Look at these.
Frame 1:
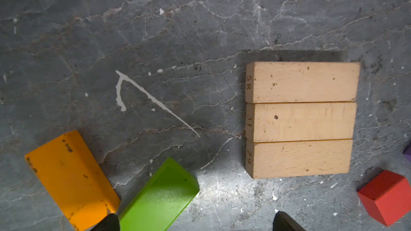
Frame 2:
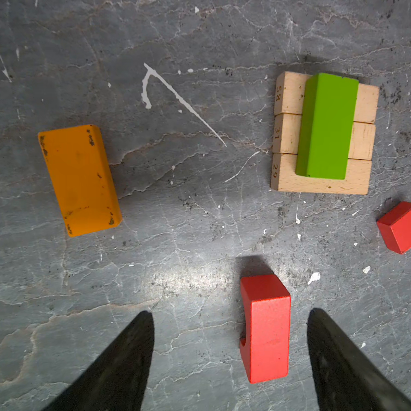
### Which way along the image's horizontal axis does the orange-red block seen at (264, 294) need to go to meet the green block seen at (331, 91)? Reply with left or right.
right

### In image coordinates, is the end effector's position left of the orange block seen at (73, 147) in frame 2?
Nope.

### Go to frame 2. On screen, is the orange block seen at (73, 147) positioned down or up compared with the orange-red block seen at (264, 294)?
up

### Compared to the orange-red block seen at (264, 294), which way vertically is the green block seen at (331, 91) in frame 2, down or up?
up

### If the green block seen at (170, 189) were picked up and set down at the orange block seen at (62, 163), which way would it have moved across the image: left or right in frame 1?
left

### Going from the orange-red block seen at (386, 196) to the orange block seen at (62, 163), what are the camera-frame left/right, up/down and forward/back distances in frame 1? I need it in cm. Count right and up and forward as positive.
[-23.2, 3.0, -2.9]

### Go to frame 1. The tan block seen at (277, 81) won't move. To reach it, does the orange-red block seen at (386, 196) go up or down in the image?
up

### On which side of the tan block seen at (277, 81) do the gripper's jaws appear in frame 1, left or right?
left

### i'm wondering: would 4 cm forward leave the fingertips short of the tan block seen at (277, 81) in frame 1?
Yep.

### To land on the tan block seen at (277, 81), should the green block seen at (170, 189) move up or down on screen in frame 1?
up

